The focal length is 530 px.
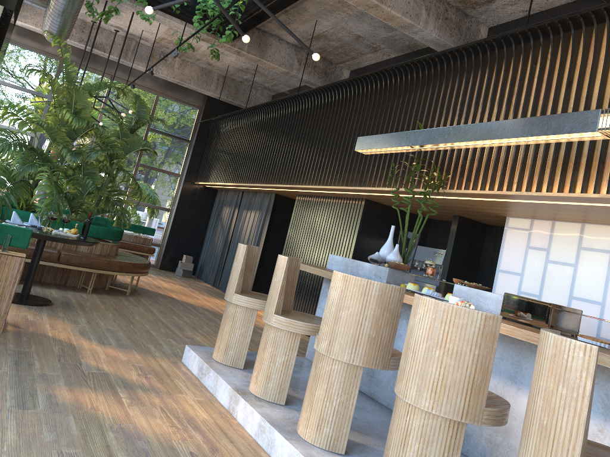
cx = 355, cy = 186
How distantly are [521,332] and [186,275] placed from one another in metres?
9.61

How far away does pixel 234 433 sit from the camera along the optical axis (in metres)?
3.27

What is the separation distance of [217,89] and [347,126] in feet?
18.2

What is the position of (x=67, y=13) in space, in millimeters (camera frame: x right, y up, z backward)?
(-3890, 2324, -7126)

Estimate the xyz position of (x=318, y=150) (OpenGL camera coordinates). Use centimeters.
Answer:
(-52, 51, -753)

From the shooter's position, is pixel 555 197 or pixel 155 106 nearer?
pixel 555 197

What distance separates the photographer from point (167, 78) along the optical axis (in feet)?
36.5

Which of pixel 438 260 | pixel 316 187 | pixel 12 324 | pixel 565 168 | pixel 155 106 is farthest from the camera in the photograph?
pixel 155 106

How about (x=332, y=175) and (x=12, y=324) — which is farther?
(x=332, y=175)

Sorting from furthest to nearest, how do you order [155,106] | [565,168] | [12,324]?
[155,106]
[12,324]
[565,168]

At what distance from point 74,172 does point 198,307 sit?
265cm

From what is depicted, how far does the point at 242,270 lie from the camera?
14.3 feet

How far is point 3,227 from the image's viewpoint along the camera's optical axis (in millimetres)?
4217

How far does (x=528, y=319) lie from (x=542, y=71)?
229 cm

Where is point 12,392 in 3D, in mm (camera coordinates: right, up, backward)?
(-2013, -1212, -3104)

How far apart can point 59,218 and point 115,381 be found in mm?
3824

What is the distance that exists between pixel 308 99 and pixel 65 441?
619 cm

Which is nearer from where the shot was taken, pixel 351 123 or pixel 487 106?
pixel 487 106

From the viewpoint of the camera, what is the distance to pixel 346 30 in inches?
309

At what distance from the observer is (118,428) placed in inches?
116

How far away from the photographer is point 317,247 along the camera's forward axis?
7.85 meters

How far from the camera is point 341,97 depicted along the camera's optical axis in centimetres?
735

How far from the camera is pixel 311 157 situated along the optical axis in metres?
7.69
